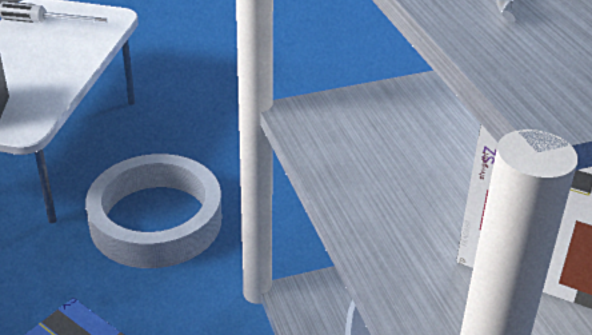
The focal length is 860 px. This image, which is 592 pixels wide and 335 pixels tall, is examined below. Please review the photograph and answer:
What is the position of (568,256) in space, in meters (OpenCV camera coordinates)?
(0.111, 0.036, 0.367)

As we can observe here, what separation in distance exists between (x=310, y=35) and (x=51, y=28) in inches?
10.59

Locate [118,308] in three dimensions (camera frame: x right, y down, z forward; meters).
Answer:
(-0.118, 0.094, 0.575)

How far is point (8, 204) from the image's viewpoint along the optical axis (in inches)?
25.61

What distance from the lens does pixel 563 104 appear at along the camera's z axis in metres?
0.237

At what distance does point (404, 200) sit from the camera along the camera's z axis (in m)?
0.428

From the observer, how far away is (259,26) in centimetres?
44.8

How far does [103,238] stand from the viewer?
0.601 meters

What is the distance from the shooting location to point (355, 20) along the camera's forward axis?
2.875ft

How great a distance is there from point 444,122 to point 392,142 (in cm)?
3.5

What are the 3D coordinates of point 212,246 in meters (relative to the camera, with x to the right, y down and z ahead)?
(-0.060, 0.056, 0.622)

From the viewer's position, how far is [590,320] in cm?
37.3

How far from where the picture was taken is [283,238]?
63.0cm

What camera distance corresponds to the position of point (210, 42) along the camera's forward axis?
0.840 meters
